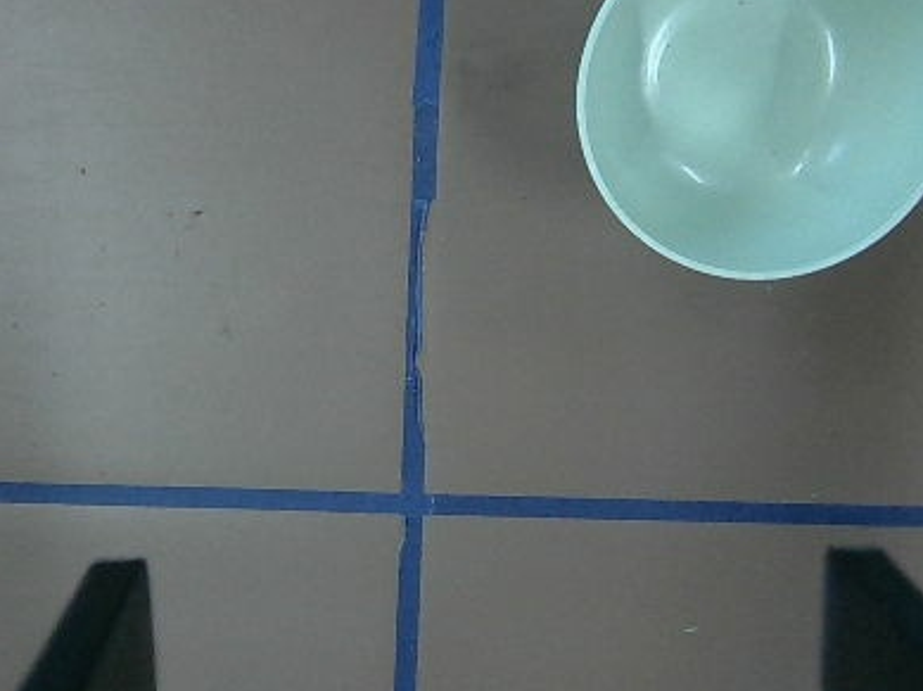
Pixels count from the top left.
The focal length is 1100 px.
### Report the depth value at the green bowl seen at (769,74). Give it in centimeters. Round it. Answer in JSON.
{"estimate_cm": 43}

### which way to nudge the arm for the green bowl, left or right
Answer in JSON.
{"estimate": "right"}

